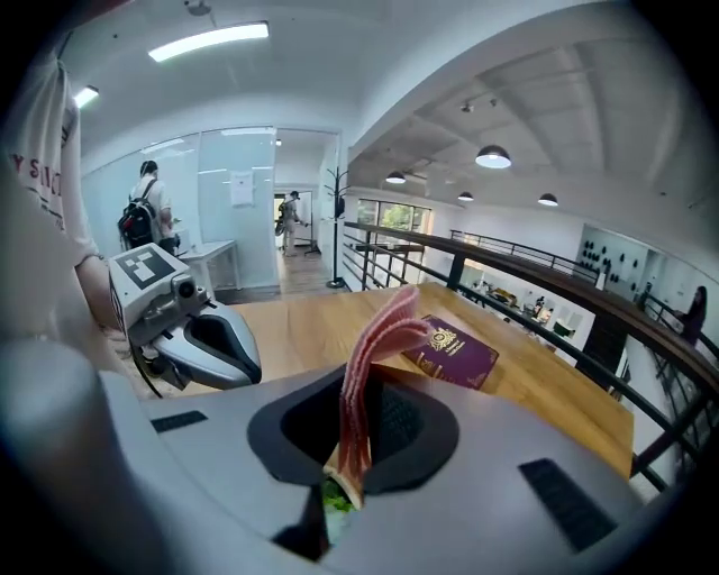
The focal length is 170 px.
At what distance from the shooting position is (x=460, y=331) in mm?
407

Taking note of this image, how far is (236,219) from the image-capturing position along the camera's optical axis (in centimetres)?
199.6

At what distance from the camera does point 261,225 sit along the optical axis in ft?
7.121

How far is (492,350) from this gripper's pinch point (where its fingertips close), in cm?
41.1

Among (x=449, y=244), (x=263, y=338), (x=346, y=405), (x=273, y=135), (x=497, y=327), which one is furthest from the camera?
(x=273, y=135)

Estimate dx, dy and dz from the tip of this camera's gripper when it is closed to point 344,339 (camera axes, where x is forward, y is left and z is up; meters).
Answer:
(0.330, 0.038, -0.096)

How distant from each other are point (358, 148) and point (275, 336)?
2552mm

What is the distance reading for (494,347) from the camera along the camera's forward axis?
40.4cm

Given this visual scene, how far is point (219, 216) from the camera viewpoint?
1879 mm

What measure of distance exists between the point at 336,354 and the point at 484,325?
0.503 metres

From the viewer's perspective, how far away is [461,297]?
0.704 m

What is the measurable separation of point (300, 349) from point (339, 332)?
0.383 ft

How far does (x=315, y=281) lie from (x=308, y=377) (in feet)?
9.227

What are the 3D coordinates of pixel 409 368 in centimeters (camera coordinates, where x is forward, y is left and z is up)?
(35.3, -10.8, -19.3)

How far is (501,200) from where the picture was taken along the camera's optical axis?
3735mm

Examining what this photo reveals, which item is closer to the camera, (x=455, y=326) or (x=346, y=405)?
(x=346, y=405)

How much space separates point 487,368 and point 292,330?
0.489 metres

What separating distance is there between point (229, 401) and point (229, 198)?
2791 mm

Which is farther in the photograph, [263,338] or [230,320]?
[263,338]

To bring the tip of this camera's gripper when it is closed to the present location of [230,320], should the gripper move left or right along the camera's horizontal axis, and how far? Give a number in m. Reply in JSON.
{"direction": "left", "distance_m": 0.135}

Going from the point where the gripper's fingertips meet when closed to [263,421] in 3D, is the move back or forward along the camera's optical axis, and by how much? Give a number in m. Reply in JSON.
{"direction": "back", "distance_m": 0.060}

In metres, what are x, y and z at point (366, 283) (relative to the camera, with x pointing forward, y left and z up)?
(2.127, -0.067, 0.000)

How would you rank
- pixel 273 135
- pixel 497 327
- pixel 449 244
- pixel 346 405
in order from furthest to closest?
pixel 273 135
pixel 449 244
pixel 497 327
pixel 346 405

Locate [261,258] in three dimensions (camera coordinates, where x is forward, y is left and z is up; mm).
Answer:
(2353, 1518, 374)

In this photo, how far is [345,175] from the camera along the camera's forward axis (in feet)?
6.923

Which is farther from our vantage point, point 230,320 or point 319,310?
point 319,310

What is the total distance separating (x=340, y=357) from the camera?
14.96 inches
